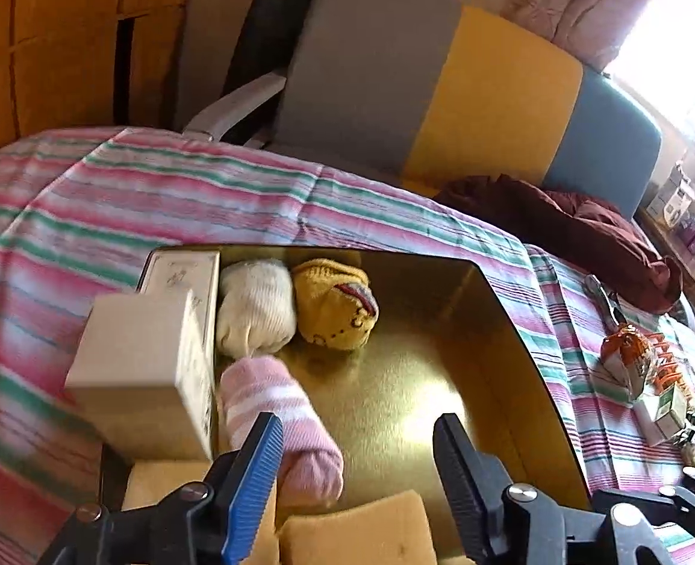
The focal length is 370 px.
camera to the spot at pixel (x=618, y=454) distance pls
Use cm. Format: JSON
Answer:
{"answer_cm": 25.6}
how far away is the spot at pixel (x=456, y=193) from the camera in this shot
Use cm. Format: JSON
Answer:
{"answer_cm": 79.3}
With the spot at pixel (x=500, y=508) as zero, what's the depth of the spot at pixel (x=620, y=483) (cm)? Format: JSON
Answer:
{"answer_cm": 16.4}
